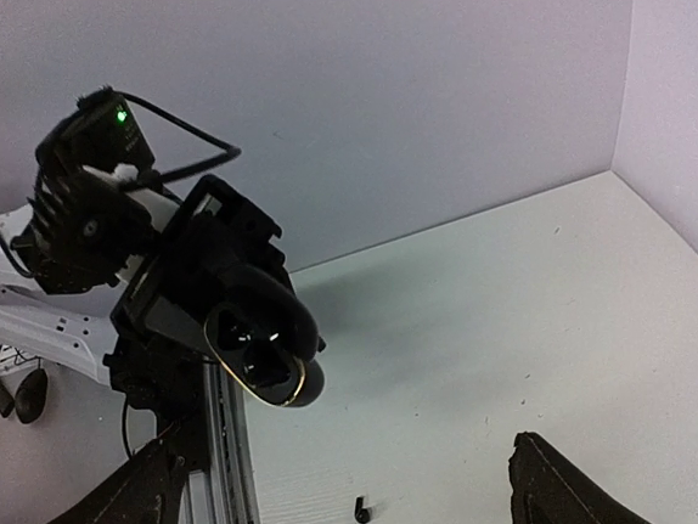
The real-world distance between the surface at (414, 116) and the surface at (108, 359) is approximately 47 centimeters.
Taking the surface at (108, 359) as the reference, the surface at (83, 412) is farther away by 14 centimeters.
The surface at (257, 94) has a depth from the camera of 45 centimeters.
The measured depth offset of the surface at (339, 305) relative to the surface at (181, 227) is 38 centimeters.
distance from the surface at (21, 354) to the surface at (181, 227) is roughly 71 centimeters
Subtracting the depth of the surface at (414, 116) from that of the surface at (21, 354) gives 10 centimeters.
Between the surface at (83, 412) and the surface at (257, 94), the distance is 53 centimeters.
